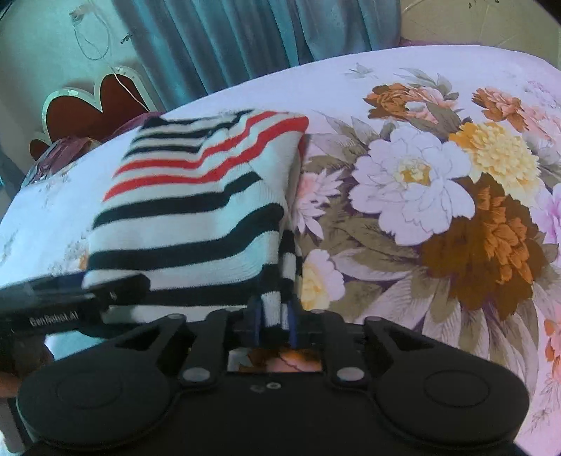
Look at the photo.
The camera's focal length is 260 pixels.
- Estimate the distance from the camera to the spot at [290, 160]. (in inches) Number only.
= 8.6
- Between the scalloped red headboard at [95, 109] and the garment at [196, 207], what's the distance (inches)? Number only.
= 72.2
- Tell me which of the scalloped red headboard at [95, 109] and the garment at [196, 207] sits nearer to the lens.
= garment
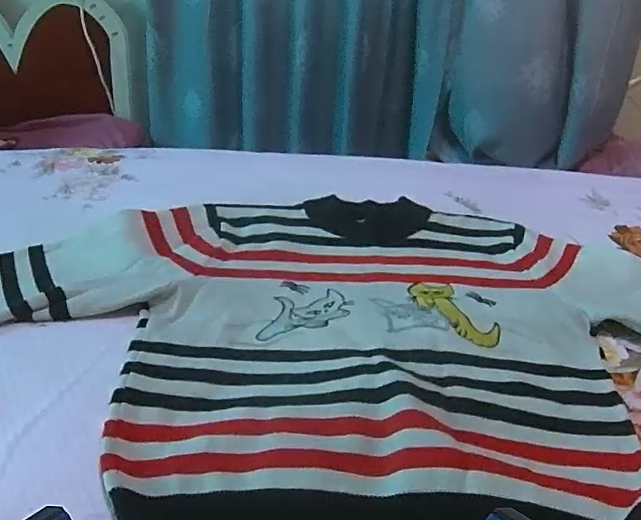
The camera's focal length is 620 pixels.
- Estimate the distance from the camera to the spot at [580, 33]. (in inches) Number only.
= 65.7
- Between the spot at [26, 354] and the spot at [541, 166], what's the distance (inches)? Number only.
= 66.0
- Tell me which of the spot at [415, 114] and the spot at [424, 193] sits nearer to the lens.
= spot at [424, 193]
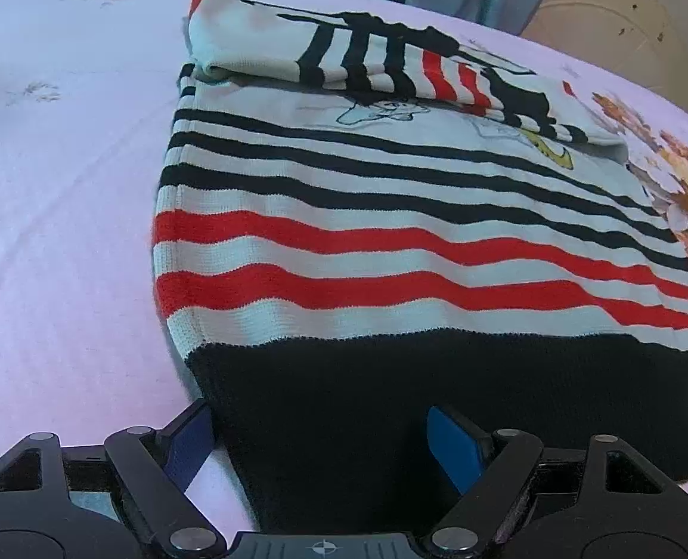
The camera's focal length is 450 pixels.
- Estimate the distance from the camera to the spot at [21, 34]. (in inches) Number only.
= 11.9
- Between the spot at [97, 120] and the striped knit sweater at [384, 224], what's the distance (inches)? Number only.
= 7.2
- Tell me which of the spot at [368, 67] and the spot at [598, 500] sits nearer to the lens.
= spot at [598, 500]
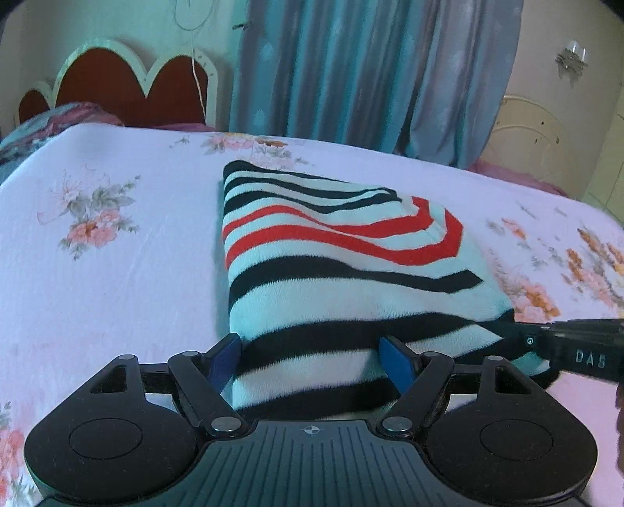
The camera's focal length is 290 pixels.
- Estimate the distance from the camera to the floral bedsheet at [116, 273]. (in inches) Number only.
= 7.6
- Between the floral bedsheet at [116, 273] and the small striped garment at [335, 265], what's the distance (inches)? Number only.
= 6.6
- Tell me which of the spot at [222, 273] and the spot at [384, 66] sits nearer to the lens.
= spot at [222, 273]
